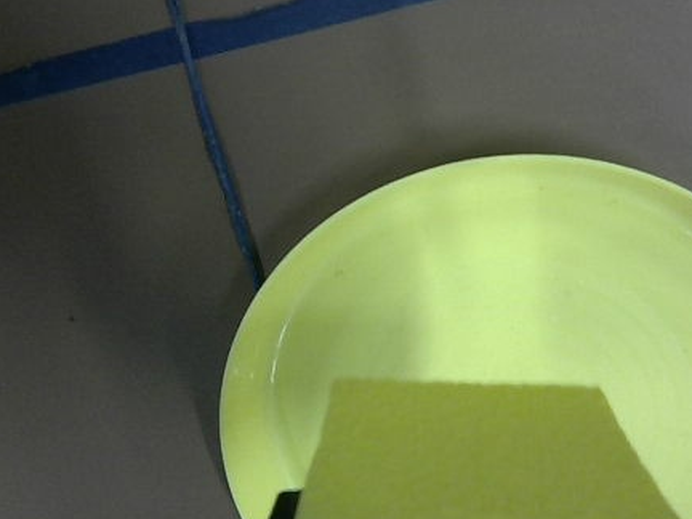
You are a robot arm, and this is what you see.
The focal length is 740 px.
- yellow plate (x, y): (535,303)
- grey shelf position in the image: Can't see any grey shelf.
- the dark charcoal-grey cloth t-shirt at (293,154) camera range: Not visible.
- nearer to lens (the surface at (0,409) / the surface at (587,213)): The surface at (587,213).
